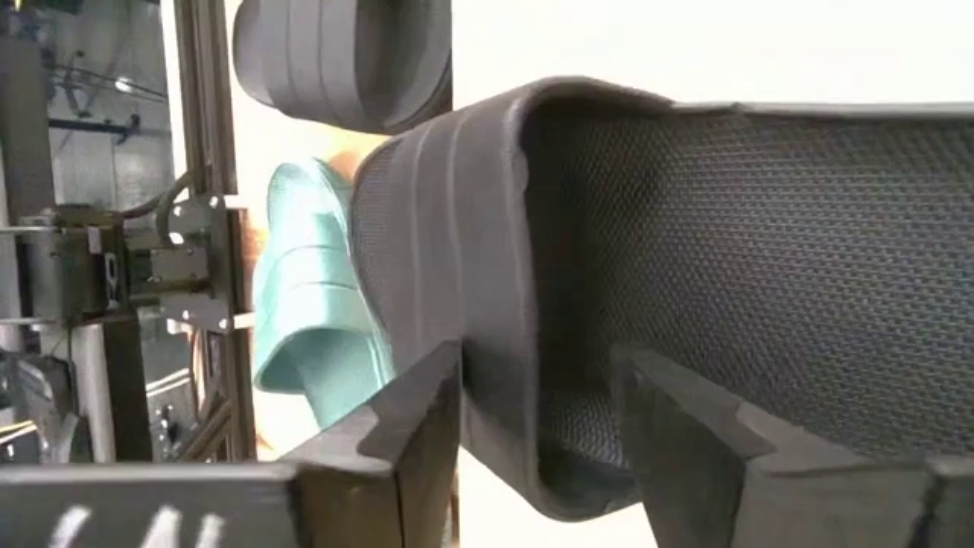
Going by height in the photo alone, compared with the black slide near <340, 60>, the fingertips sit lower.
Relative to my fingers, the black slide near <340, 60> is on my left.
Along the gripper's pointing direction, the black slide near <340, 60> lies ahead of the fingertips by 0.160 metres.
